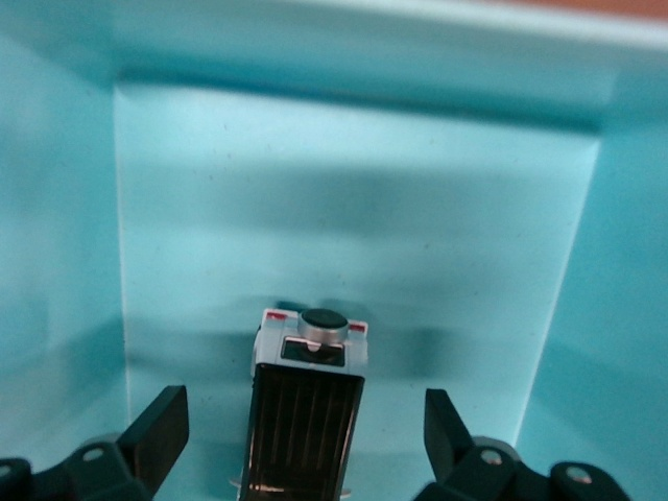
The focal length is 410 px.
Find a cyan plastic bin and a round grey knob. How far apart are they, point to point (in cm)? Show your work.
Cyan plastic bin: at (436, 171), depth ≈ 18.6 cm
Round grey knob: at (320, 326), depth ≈ 17.2 cm
Difference in the image plane ≈ 8.6 cm
Depth difference = 18.6 - 17.2 = 1.4 cm
Straight-line distance = √(difference in the image plane² + depth difference²) = √(8.6² + 1.4²) = 8.7 cm
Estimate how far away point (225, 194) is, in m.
0.18
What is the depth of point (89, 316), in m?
0.17
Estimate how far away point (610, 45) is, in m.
0.08
